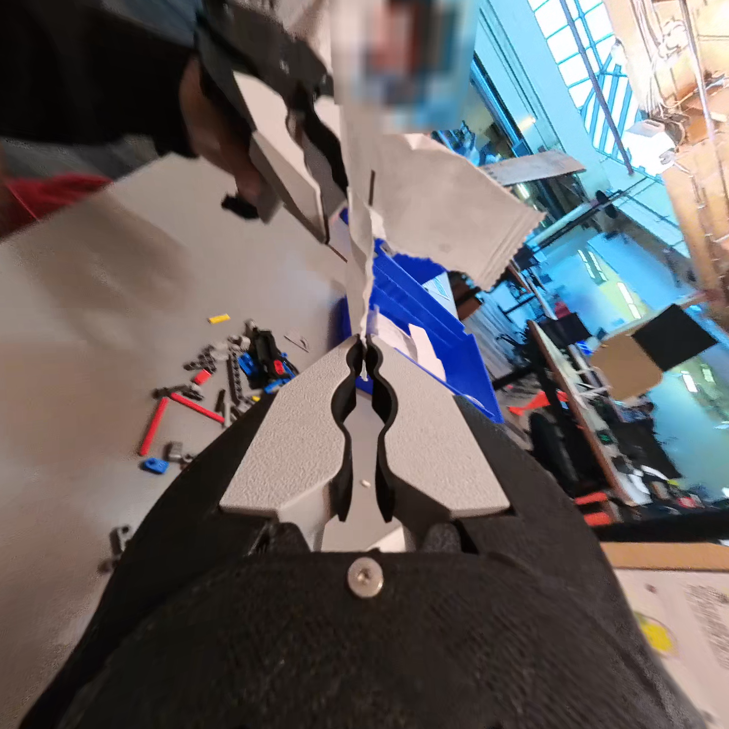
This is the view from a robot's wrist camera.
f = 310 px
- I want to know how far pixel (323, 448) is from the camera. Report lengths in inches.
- 3.0 inches.
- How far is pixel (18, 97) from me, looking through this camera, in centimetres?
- 21.8 centimetres.
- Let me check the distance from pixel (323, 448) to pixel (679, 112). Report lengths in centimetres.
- 618.1 centimetres.
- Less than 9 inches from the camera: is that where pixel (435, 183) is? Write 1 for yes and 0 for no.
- 1
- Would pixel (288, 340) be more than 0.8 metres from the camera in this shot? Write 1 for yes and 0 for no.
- 0
